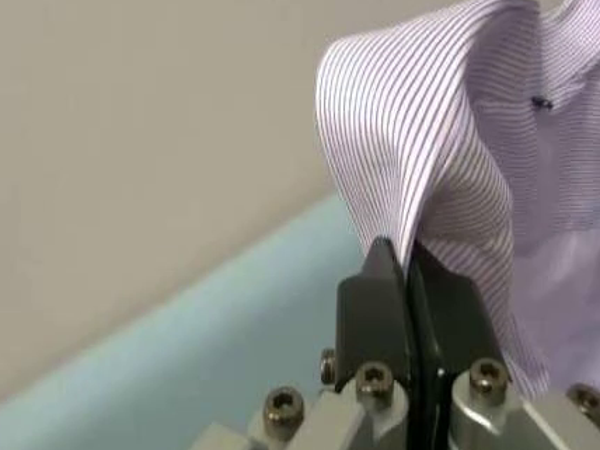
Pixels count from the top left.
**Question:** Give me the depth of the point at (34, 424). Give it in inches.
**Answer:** 26.3 inches.

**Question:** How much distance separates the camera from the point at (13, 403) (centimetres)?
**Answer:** 71.9 centimetres.

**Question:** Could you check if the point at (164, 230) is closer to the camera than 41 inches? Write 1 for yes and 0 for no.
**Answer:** 1

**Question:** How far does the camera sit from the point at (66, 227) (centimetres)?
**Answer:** 67.4 centimetres.

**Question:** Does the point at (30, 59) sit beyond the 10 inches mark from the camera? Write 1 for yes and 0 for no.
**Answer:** 1

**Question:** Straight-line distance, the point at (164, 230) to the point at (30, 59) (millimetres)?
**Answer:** 219 millimetres.

